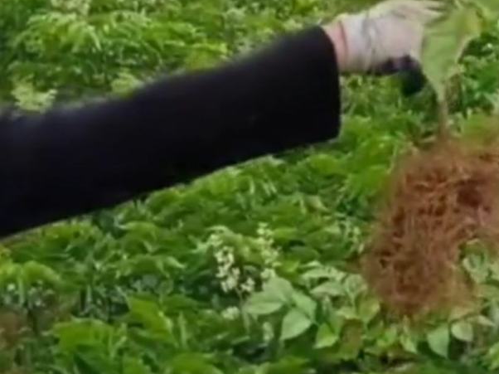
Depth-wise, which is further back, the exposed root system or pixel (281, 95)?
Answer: The exposed root system
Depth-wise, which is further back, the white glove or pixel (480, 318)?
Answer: Pixel (480, 318)
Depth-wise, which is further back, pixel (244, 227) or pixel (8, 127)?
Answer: Pixel (244, 227)
